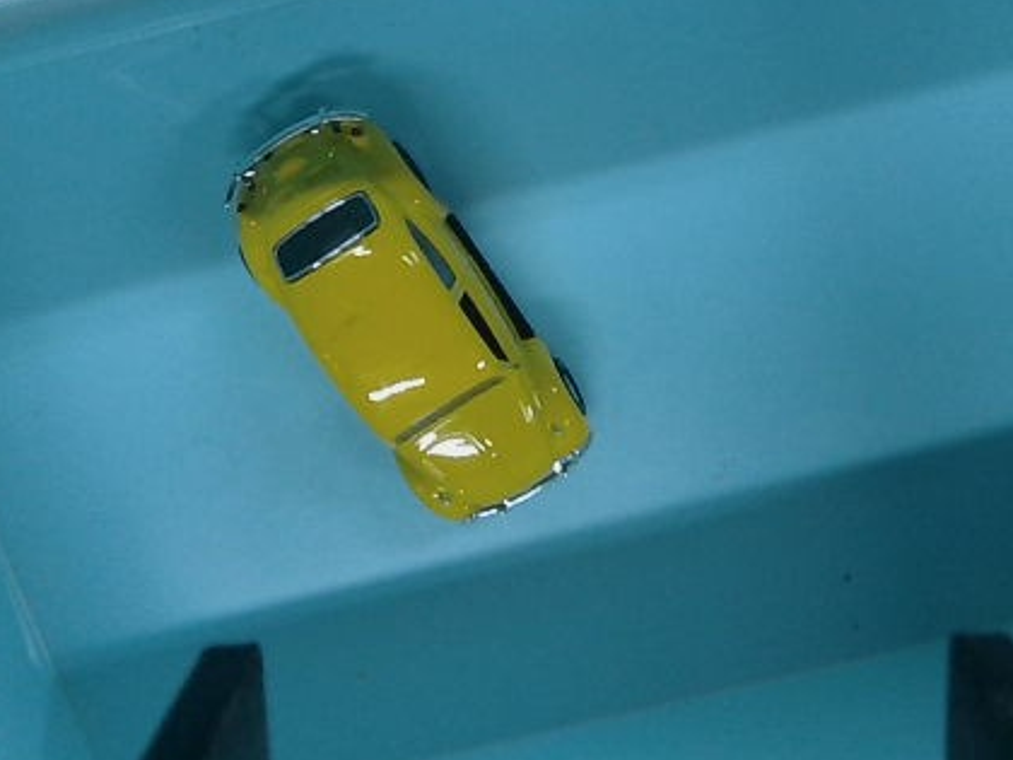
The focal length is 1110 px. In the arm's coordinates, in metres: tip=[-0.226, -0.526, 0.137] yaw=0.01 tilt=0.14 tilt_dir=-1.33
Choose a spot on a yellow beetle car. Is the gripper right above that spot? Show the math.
Yellow beetle car: pixel (379, 276)
Where the gripper would land: (553, 403)
Gap right in the image: about -0.038 m
Gap up in the image: about 0.036 m
Image right, in the arm's axes = (cos(yaw), sin(yaw)) = (cos(0.01), sin(0.01)) = (1.000, 0.010)
Image up, in the arm's axes = (-sin(yaw), cos(yaw)) = (-0.010, 1.000)
Move = gap right * image right + gap up * image up = -0.038 * (1.000, 0.010) + 0.036 * (-0.010, 1.000) = (-0.038, 0.036) m
Goal = tip + move = (-0.226, -0.526) + (-0.038, 0.036) = (-0.264, -0.490) m
Length of the move = sqrt((-0.038)^2 + 0.036^2) = 0.052 m
Lined up (within 0.02 m)? 0.052 >= 0.02, so no
